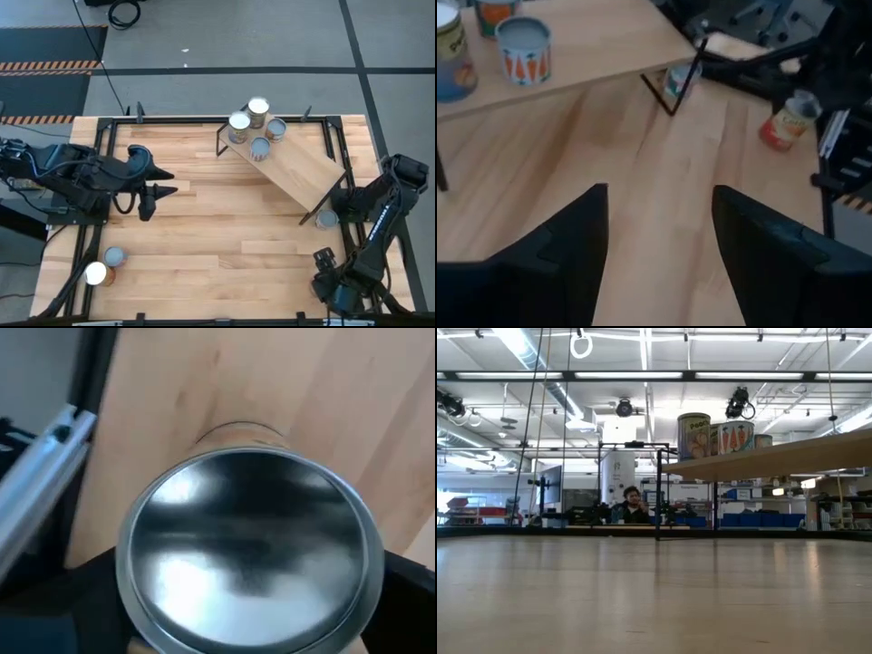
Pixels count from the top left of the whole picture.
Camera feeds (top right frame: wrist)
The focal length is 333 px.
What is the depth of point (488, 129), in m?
0.55
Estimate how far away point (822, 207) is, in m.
0.58
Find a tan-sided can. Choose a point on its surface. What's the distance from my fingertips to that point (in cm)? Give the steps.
Where the fingertips would meet: pixel (666, 202), depth ≈ 11.0 cm
Tan-sided can: pixel (786, 123), depth ≈ 58.6 cm
Ahead = object depth - fingertip depth = 58.6 - 11.0 = 47.6 cm
Right of the fingertips ≈ 25.8 cm
Down from the fingertips ≈ -5.7 cm
Straight-line distance = sqrt(ahead^2 + right^2 + down^2) = sqrt(47.6^2 + 25.8^2 + (-5.7)^2) = 54.4 cm
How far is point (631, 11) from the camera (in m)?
0.56
